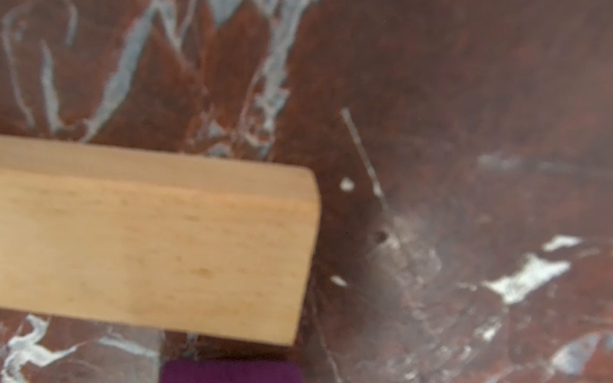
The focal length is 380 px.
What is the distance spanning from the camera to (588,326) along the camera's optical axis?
83 mm

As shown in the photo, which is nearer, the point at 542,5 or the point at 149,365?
the point at 542,5

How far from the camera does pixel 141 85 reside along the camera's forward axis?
0.06 meters

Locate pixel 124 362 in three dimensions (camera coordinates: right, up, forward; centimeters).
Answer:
(-4.3, -3.8, 8.0)

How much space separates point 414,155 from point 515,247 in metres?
0.03

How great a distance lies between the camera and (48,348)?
77 millimetres

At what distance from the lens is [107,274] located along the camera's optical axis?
0.06 meters

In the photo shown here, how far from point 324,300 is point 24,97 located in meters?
0.07

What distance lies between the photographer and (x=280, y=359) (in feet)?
0.27

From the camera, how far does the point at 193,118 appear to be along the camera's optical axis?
0.06m

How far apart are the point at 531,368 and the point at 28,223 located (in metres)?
0.10

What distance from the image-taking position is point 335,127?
0.06 m

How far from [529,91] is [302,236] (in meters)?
0.04

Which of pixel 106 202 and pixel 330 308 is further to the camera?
pixel 330 308

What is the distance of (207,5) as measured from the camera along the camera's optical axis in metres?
0.06

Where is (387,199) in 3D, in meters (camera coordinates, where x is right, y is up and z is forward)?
(0.013, -0.002, 0.069)

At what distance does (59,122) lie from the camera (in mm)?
58

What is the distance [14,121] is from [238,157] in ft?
0.13

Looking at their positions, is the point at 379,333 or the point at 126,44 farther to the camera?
the point at 379,333

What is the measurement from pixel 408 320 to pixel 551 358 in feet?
0.10

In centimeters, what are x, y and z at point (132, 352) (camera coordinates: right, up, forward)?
(-4.1, -3.5, 7.9)
